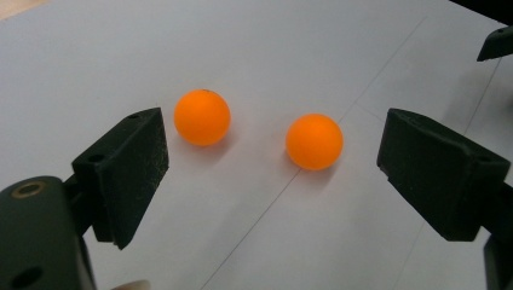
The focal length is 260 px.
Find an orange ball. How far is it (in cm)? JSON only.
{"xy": [202, 110], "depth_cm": 17.1}
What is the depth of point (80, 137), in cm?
19.1
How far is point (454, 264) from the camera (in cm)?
17.6
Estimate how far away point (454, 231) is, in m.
0.072
